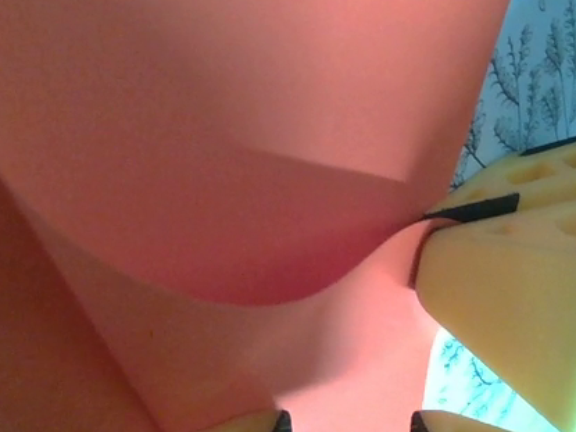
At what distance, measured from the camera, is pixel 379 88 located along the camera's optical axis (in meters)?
0.088

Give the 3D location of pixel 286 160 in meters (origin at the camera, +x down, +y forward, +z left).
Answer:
(-0.008, 0.079, 0.000)

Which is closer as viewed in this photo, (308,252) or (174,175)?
(174,175)

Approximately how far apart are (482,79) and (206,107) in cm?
6.8

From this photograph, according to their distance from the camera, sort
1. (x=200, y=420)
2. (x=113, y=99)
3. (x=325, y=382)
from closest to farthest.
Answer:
1. (x=113, y=99)
2. (x=200, y=420)
3. (x=325, y=382)

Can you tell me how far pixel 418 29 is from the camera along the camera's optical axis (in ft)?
0.297

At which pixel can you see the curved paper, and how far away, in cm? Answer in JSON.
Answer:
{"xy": [211, 111], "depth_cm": 6.8}

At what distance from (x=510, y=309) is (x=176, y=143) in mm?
61

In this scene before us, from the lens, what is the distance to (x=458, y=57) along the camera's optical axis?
3.99 inches

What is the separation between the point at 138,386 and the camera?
0.234ft

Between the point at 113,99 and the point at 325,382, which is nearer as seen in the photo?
the point at 113,99

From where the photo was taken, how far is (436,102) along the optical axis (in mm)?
101

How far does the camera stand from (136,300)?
68 millimetres

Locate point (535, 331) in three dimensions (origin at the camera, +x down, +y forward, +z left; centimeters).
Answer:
(1.9, 8.5, -4.1)

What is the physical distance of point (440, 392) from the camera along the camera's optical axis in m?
0.146

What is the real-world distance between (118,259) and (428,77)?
6.3cm

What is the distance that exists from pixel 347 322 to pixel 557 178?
0.051m

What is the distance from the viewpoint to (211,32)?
0.214 feet
